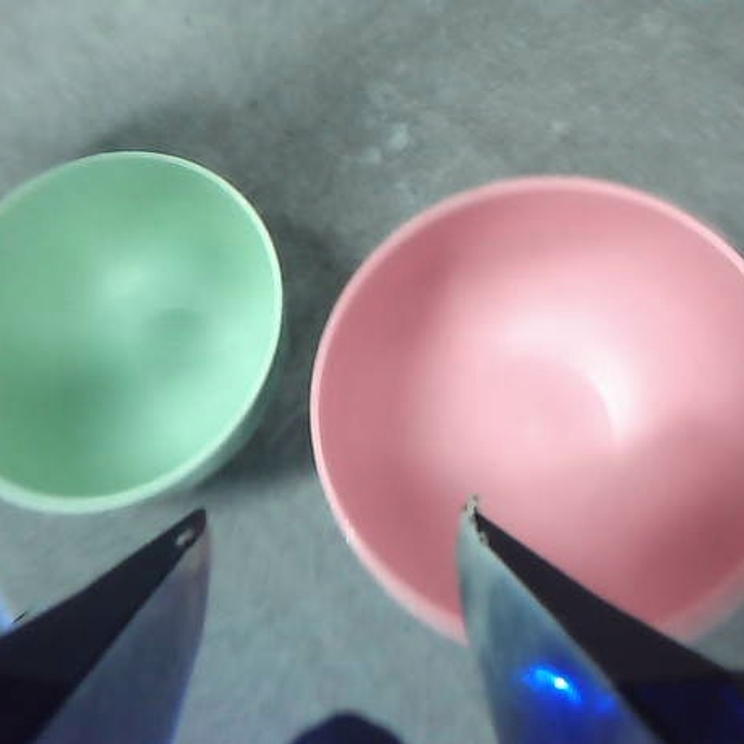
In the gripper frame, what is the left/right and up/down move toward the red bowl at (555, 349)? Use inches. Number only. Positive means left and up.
(-4, -1)

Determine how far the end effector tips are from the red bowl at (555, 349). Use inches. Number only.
8

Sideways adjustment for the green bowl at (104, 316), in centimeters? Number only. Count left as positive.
11

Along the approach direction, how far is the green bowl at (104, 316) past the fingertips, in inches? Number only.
9

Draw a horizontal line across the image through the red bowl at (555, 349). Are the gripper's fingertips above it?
no

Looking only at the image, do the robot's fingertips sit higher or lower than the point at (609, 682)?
higher

